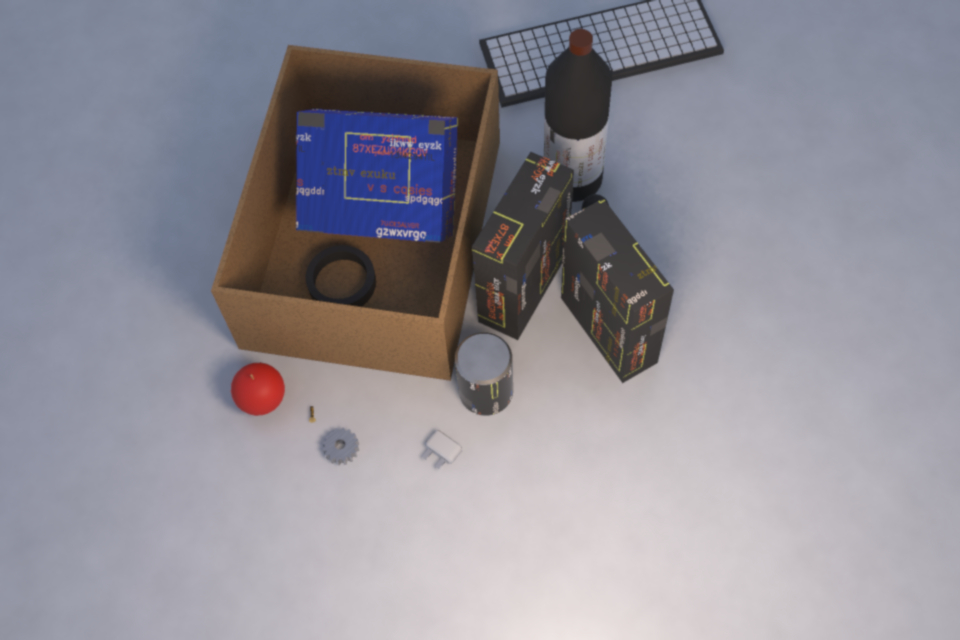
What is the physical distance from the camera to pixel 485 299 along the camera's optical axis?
164.1 centimetres

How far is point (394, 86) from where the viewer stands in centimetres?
176.7

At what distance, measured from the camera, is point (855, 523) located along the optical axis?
1567mm

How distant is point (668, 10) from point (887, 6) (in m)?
0.348

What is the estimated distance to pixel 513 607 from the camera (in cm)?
153.3

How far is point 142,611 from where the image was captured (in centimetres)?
154.6

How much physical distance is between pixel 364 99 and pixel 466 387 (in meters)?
0.492

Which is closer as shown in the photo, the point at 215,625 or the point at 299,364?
the point at 215,625

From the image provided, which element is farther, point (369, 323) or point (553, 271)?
point (553, 271)

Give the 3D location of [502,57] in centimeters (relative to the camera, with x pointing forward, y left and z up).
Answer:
(190.6, -3.5, 40.6)

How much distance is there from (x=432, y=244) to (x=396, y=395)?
239 mm

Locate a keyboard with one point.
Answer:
(616, 39)

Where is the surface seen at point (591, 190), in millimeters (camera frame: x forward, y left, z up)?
(1788, -162, 188)

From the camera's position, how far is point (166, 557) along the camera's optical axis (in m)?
1.577

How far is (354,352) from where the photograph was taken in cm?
165.0

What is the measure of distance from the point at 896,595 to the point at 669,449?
13.00 inches

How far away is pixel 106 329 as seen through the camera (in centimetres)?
173.1

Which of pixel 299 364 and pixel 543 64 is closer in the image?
pixel 299 364
